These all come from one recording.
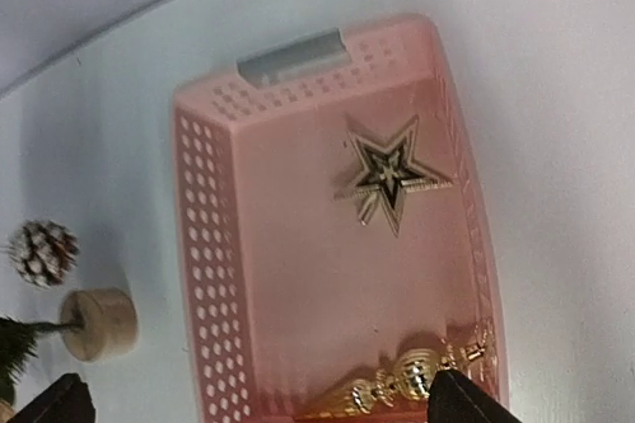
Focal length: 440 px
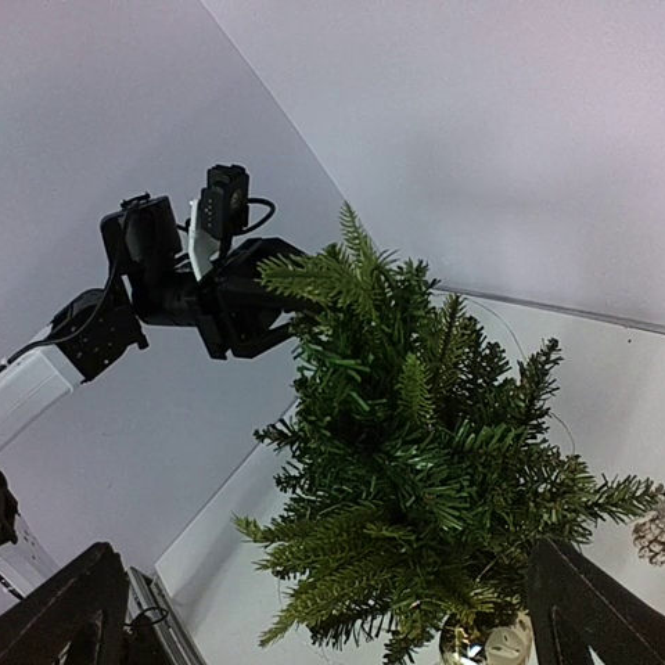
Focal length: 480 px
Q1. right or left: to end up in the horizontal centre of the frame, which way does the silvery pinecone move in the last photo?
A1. Left.

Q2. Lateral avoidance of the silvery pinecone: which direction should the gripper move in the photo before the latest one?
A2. Right.

